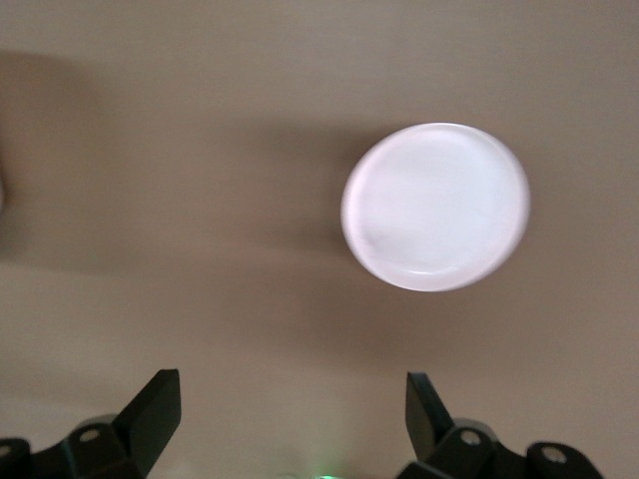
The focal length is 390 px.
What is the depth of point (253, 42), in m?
0.376
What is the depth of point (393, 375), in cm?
51.1
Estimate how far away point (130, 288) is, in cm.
50.2
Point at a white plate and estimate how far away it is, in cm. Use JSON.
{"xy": [435, 199], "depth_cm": 41.5}
